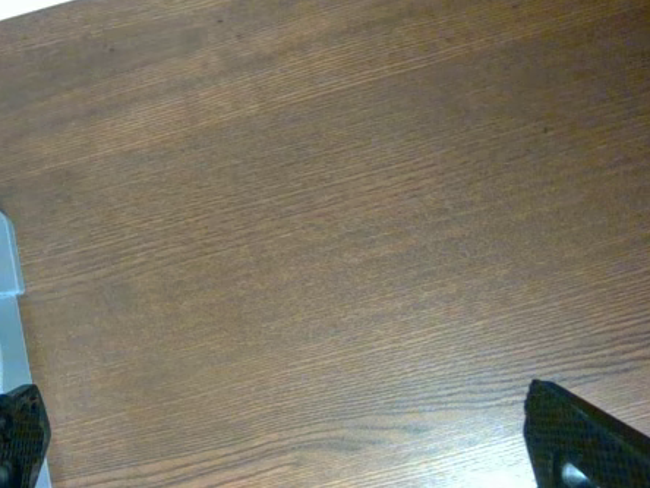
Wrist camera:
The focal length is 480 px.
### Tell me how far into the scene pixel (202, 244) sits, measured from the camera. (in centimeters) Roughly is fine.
Around 37 cm.

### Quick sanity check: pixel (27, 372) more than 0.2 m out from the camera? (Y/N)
Y

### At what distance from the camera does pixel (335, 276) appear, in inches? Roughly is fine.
Pixel (335, 276) sits about 15 in away.

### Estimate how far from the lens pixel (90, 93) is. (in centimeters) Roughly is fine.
I'd say 38 cm.

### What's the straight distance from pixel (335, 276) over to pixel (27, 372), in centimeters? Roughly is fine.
Straight line: 25 cm.

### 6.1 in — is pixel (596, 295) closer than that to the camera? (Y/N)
N

